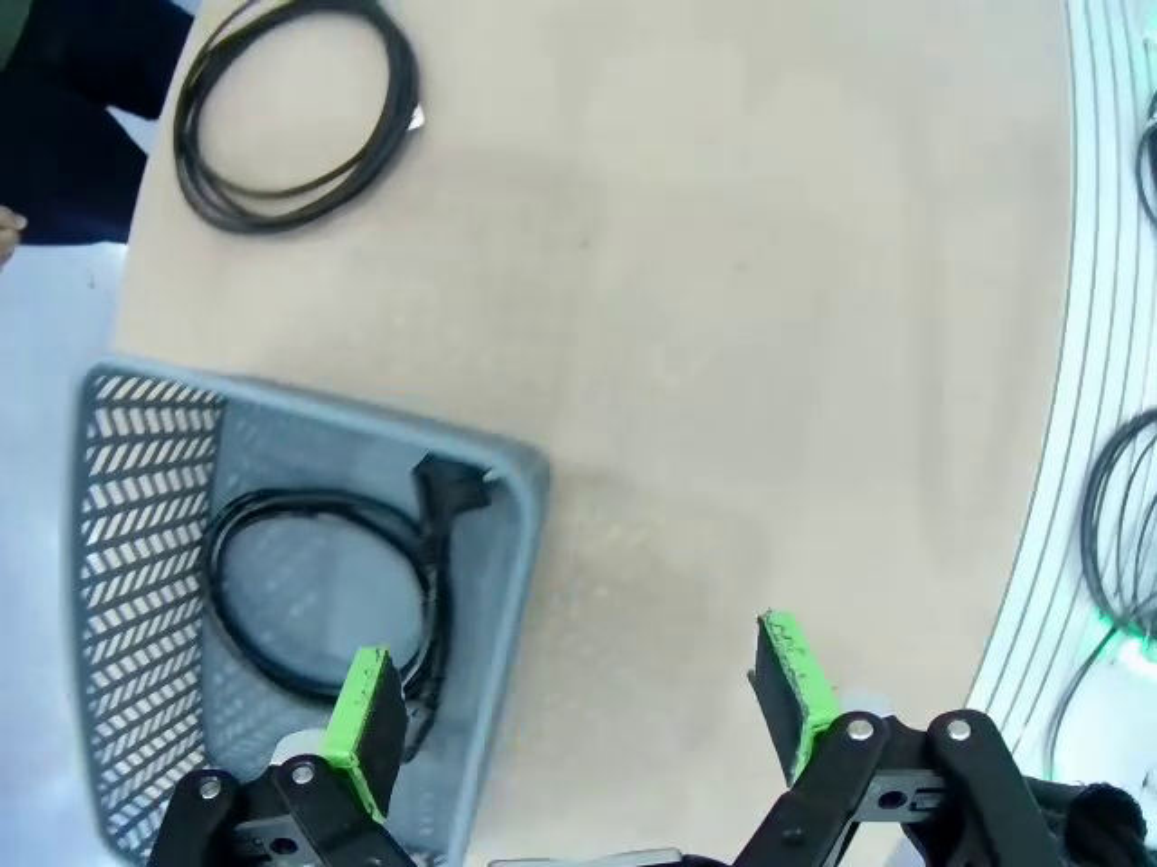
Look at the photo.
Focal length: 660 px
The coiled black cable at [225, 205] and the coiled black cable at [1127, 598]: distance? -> approximately 81 cm
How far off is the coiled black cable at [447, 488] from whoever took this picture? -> approximately 34 cm
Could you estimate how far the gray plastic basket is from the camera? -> approximately 33 cm
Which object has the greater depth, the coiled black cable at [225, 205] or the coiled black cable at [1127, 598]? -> the coiled black cable at [1127, 598]
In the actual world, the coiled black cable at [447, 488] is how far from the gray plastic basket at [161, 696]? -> approximately 23 cm
